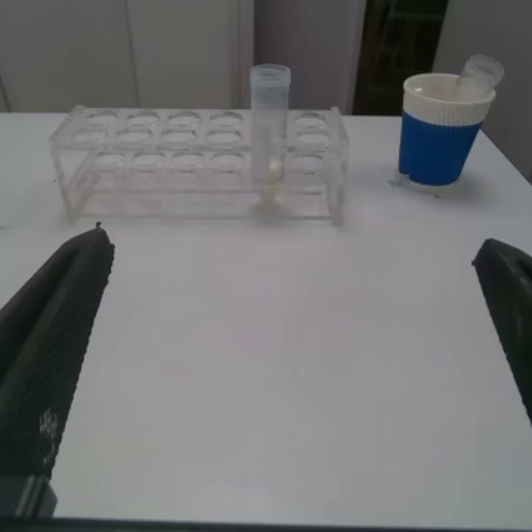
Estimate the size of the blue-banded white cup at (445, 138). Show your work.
Real size: about 10.4 cm
Opposite edges: (442, 188), (450, 74)
Size in pixels = sqrt((450 - 442)^2 + (188 - 74)^2) = 114 px
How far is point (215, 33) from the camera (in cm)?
104.2
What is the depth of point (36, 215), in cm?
42.4
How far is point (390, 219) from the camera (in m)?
0.419
